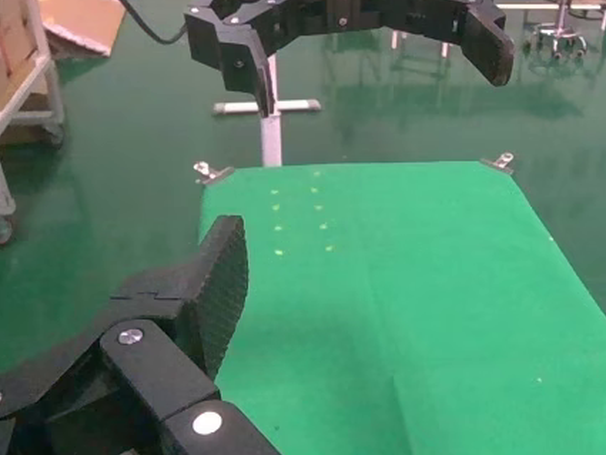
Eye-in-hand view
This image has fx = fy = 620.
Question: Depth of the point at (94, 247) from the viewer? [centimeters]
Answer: 220.0

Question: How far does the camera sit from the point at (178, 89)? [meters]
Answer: 3.284

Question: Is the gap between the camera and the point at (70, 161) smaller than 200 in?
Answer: yes

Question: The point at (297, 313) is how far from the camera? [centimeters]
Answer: 91.5

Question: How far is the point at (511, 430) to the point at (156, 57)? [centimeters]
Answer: 338.7

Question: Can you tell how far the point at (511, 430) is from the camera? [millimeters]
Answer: 722

